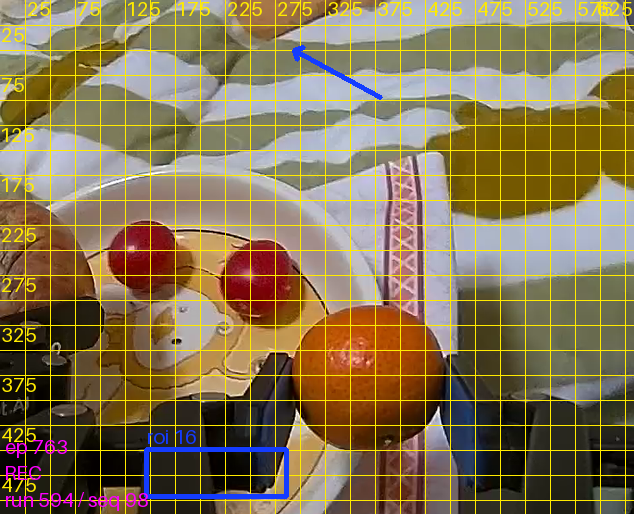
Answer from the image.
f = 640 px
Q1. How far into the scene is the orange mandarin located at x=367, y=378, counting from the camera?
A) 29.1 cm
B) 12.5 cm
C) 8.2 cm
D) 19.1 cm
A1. B) 12.5 cm

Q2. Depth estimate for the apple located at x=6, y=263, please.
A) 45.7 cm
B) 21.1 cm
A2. B) 21.1 cm

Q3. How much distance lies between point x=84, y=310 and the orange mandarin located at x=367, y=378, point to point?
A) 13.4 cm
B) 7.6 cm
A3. A) 13.4 cm

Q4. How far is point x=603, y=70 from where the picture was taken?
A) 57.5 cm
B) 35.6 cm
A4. A) 57.5 cm

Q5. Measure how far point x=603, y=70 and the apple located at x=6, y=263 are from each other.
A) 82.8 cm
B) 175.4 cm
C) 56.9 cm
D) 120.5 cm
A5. C) 56.9 cm

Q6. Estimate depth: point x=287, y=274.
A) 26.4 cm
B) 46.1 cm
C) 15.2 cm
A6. A) 26.4 cm

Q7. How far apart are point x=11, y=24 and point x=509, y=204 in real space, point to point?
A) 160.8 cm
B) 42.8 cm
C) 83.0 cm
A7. C) 83.0 cm

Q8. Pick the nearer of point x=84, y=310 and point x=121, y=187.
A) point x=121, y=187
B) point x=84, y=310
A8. B) point x=84, y=310

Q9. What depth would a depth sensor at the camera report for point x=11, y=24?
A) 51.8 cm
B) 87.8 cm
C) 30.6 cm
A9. B) 87.8 cm

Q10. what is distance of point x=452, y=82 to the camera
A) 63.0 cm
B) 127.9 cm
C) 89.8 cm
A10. A) 63.0 cm

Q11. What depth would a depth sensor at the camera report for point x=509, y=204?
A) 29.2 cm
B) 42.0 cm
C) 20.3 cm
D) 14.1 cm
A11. B) 42.0 cm

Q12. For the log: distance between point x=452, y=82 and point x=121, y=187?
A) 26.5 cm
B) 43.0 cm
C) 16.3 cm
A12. B) 43.0 cm

